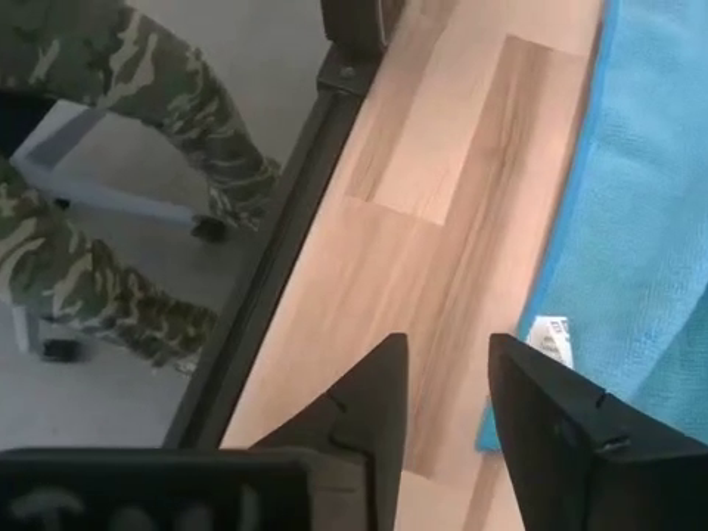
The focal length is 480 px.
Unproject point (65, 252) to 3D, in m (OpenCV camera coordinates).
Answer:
(-0.309, -0.013, 0.549)

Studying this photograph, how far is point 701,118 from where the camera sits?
21.7cm

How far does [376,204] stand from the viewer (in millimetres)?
214

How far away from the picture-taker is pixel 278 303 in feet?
0.670

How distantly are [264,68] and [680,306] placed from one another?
1.162 metres

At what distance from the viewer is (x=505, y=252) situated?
20.4 centimetres

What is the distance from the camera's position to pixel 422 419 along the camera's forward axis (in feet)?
0.612

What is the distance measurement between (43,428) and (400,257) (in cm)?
100.6

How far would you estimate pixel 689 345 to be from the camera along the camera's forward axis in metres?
0.185

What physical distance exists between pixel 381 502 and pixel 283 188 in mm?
168

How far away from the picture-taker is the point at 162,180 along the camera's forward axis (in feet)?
3.548

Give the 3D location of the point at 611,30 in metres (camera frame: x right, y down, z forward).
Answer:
(0.131, -0.120, 0.231)

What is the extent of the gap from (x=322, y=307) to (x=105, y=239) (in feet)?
3.284

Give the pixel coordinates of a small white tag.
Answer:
(552,342)

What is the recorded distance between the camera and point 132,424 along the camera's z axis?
0.947 m

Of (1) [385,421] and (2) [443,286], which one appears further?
(2) [443,286]

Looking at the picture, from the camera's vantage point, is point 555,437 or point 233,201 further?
point 233,201

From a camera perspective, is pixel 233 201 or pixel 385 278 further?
pixel 233 201
